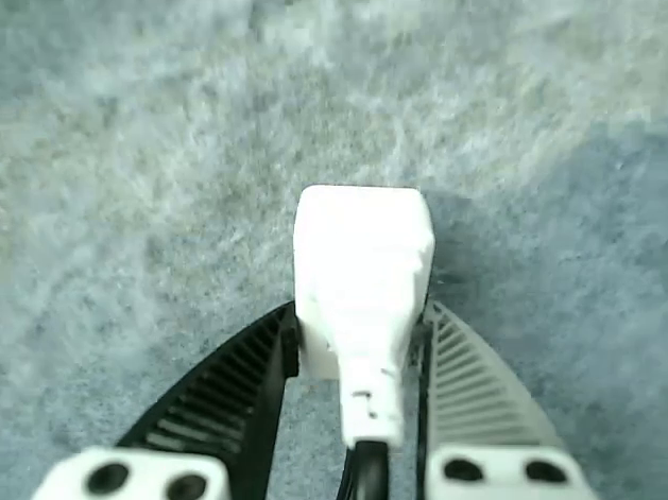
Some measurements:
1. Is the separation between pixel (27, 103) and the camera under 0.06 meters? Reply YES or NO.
NO
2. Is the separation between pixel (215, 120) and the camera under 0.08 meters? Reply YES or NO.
NO
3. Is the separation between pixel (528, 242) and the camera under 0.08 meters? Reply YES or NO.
NO
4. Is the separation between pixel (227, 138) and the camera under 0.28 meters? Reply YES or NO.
YES
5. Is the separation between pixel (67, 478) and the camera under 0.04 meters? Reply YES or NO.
NO
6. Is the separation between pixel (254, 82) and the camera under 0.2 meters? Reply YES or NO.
YES
